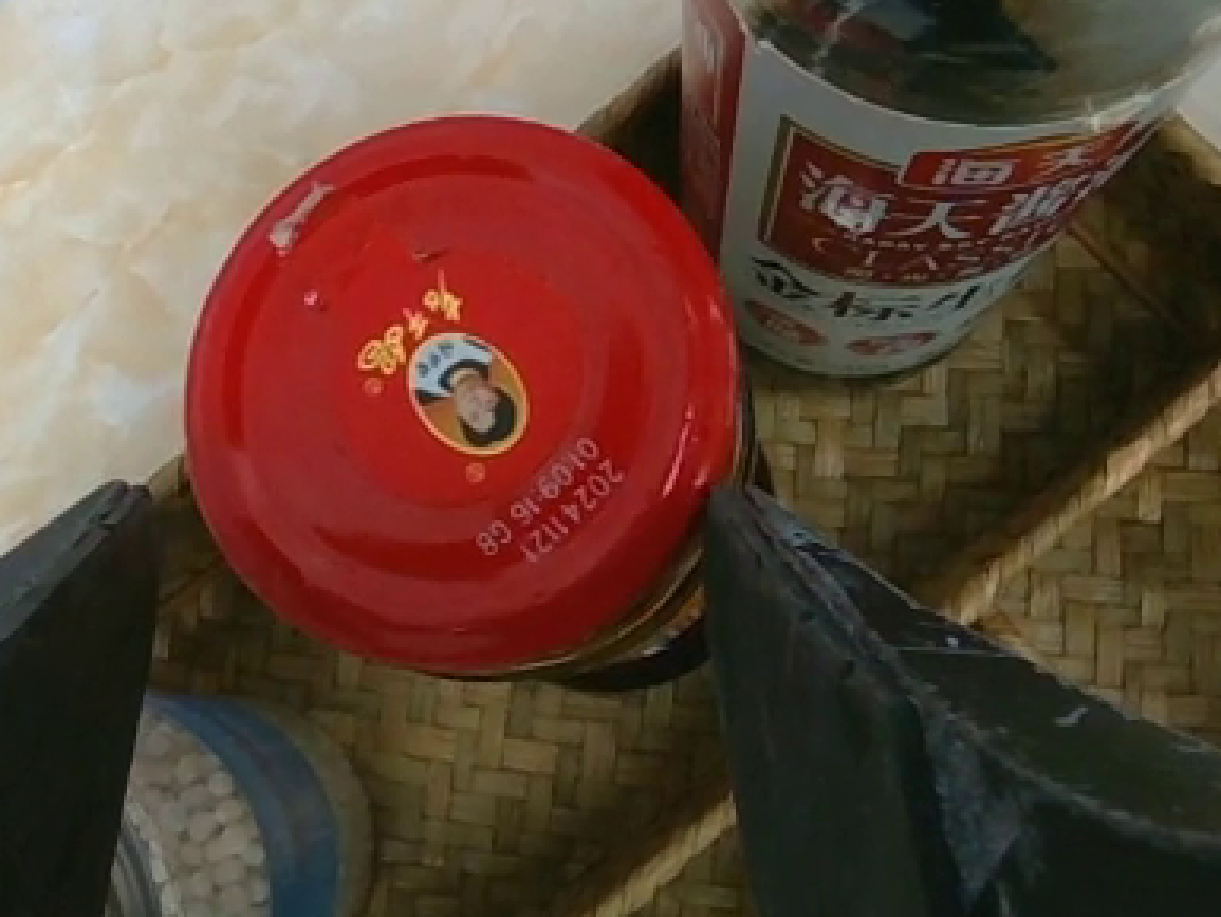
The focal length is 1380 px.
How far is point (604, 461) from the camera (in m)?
0.142
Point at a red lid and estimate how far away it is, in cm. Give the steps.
Location: (464, 360)
Edge pixels: (276, 611), (642, 177)
Size in pixels = sqrt((642 - 276)**2 + (611 - 177)**2) = 568 px
Physical size ~ 6.1 cm
Depth = focal length * physical size / size in pixels = 1380 * 6.1 / 568 = 14.8 cm
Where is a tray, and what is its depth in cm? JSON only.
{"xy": [1200, 480], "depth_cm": 27.0}
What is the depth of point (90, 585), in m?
0.120
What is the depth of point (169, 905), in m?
0.156
